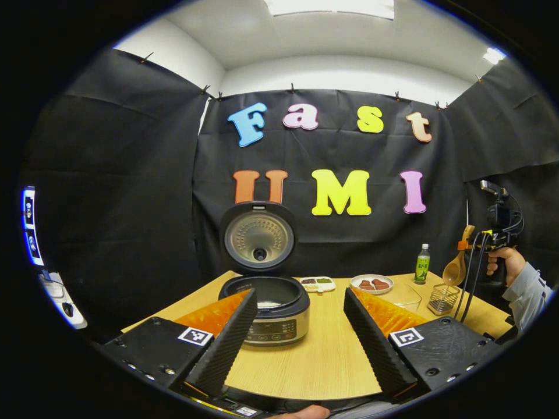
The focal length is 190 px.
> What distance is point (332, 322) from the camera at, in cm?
44.3 cm.
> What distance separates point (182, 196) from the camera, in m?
0.991 m.
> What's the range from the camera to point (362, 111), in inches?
38.5 in.
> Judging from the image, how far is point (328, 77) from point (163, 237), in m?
1.687 m.
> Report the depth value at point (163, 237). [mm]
867 mm.
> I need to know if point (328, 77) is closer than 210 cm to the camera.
Yes.
